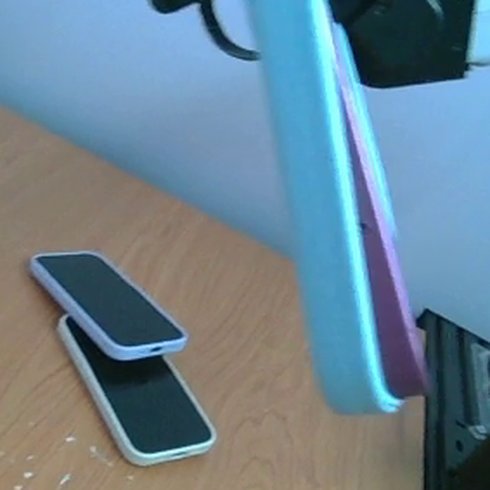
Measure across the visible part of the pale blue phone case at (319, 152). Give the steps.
Actual size ~ 1.1 cm
Endpoints: (279, 160), (347, 148)
Size in pixels = sqrt((347 - 279)**2 + (160 - 148)**2) = 69 px
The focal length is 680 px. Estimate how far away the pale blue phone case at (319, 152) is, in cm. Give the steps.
Depth = focal length * actual size / size in pixels = 680 * 1.1 / 69 = 10.8 cm
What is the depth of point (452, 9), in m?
0.29
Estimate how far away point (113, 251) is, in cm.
67.6
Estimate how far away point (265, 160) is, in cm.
80.9
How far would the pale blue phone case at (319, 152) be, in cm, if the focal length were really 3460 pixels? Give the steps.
Depth = focal length * actual size / size in pixels = 3460 * 1.1 / 69 = 55.2 cm
